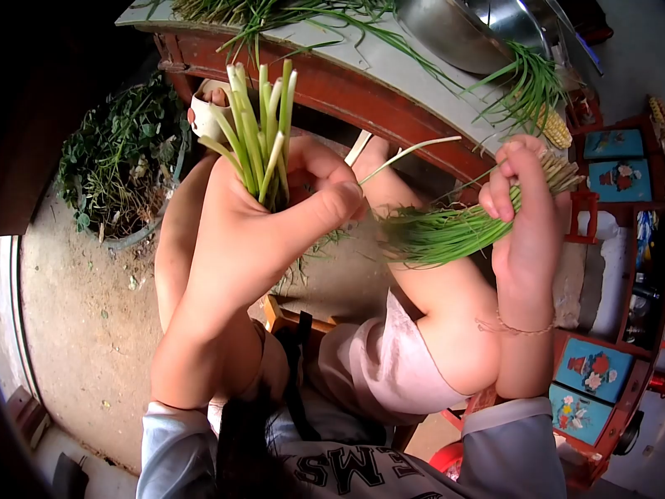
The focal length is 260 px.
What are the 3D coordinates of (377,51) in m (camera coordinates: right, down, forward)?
(0.053, -0.291, 0.289)

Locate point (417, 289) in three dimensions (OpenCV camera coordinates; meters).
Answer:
(0.117, 0.055, 0.339)

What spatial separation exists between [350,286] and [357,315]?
11.3 cm

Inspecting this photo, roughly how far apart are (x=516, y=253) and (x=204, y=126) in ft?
1.651

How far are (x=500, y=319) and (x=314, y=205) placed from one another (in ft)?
0.635

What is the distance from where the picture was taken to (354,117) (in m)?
0.350

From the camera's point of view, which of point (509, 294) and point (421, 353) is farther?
point (421, 353)

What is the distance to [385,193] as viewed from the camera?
16.97 inches

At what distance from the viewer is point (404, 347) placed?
0.299 meters

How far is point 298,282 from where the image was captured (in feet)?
2.623

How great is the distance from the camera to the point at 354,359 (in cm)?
34.8

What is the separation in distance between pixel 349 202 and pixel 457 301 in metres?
0.226

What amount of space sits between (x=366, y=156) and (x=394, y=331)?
0.334m

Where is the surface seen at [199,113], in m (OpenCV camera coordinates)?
(-0.258, -0.251, 0.385)

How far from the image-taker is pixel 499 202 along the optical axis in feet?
0.480

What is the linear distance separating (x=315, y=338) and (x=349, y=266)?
340 mm

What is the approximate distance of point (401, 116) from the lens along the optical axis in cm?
31.1

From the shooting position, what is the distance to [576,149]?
4.954 ft

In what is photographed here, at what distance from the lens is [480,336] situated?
0.752ft
